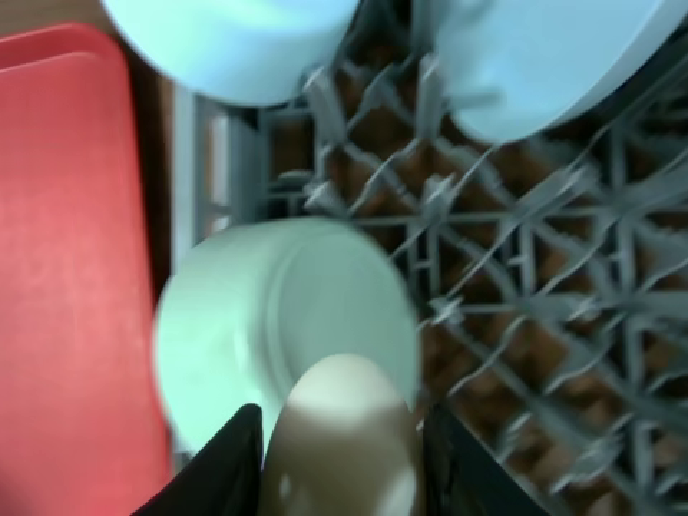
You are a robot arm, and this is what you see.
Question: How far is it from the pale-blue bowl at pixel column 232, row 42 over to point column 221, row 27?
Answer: 0.007 meters.

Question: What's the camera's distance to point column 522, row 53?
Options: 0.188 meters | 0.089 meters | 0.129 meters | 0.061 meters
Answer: 0.188 meters

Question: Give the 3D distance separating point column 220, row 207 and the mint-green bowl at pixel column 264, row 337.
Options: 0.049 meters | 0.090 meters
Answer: 0.090 meters

